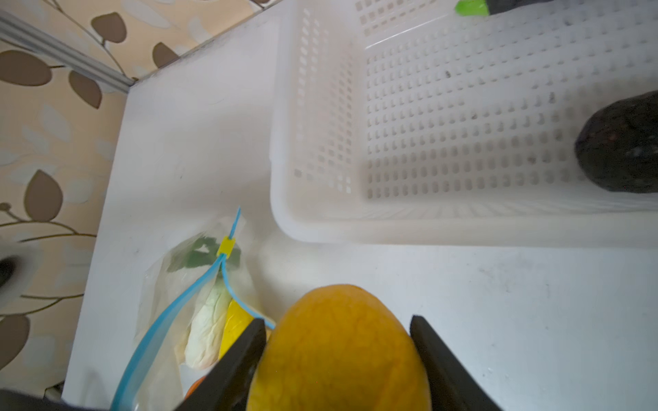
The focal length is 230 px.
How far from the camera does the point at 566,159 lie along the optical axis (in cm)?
18.6

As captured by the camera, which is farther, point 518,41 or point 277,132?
point 518,41

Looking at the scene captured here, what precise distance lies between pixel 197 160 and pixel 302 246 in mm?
282

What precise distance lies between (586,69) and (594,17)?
4.4 cm

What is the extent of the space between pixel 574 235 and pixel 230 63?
52.4 centimetres

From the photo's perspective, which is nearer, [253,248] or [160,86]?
[253,248]

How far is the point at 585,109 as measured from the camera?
7.30 inches

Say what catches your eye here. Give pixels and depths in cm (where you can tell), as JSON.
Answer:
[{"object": "yellow slider", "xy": [226, 245]}, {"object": "yellow-orange fruit", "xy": [338, 363], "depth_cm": 6.7}]

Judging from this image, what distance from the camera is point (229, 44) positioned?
17.72 inches

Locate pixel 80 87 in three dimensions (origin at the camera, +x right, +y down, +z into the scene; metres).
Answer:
(-0.671, -0.272, 0.599)

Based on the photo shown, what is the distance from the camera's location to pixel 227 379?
2.50 inches

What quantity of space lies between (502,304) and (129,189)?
0.705 meters

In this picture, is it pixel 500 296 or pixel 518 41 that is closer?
pixel 500 296

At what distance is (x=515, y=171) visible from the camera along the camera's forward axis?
19.9 centimetres

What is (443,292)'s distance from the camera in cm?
20.9

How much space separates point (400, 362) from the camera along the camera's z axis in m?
0.070

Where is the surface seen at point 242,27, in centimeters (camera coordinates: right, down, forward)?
(-18.3, -30.8, 44.1)

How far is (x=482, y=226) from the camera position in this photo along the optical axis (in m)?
0.118
